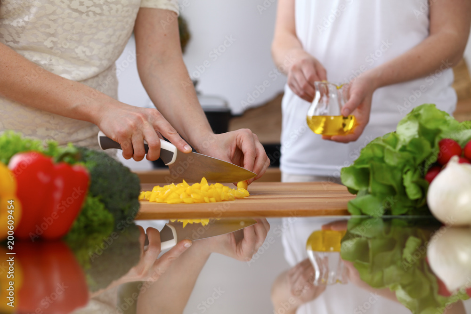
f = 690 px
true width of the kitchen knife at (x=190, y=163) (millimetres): 48
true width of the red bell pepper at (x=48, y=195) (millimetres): 98
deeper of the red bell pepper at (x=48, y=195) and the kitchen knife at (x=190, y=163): kitchen knife
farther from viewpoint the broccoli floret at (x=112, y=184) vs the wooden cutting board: wooden cutting board
